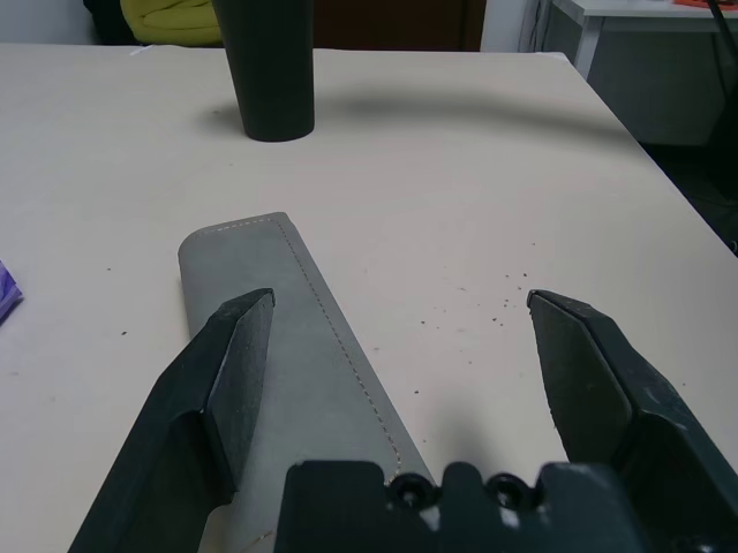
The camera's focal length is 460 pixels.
- the case at (x=300, y=333) camera range: 16.3 cm
- depth order the point at (x=629, y=190) vs the point at (x=687, y=123) - farther: the point at (x=687, y=123)
- the point at (x=589, y=334) depth from viewpoint: 9.4 cm
- the point at (x=672, y=31) → the case at (x=300, y=333) length: 144.7 cm
- closer to viewer the point at (x=707, y=180) vs the point at (x=499, y=295): the point at (x=499, y=295)
- lens-to-point at (x=672, y=31) distance: 117.1 cm
- the point at (x=615, y=349) camera range: 8.9 cm
